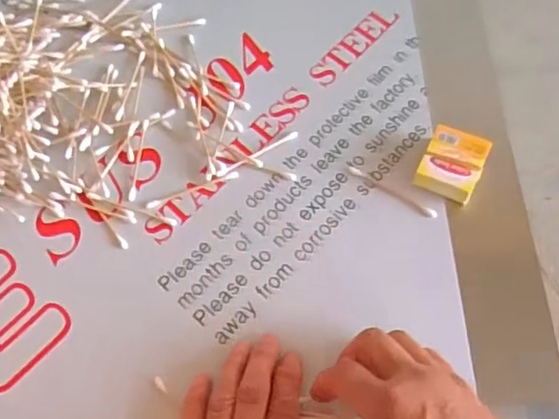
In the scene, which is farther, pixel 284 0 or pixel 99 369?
pixel 284 0

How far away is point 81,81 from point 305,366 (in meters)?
0.278

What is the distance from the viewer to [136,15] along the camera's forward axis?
0.510 metres

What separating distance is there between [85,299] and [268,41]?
25.9 centimetres

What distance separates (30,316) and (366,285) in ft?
0.775

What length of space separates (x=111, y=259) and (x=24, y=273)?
64 millimetres

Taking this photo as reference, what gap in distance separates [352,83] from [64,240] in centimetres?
25.5

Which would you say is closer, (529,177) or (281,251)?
(281,251)

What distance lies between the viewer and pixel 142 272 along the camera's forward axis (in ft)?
1.373

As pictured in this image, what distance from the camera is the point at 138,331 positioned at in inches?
15.83

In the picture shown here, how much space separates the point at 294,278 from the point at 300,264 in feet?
0.037

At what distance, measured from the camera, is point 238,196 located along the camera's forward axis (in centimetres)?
43.9

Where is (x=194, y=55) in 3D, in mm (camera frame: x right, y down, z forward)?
(-72, -129, 492)

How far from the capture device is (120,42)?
50.2cm

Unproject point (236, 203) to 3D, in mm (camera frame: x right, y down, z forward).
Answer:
(-32, -4, 437)

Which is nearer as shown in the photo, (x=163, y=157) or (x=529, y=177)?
(x=163, y=157)

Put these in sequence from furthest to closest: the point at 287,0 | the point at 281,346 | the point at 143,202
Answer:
1. the point at 287,0
2. the point at 143,202
3. the point at 281,346

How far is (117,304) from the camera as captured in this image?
411 mm

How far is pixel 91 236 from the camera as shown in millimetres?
434

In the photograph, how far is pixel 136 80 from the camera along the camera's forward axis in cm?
48.5

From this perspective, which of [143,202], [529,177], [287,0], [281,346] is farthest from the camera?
[529,177]

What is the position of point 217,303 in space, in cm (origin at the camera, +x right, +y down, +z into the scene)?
(-4.3, 6.5, 40.6)

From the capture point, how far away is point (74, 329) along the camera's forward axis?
1.337ft
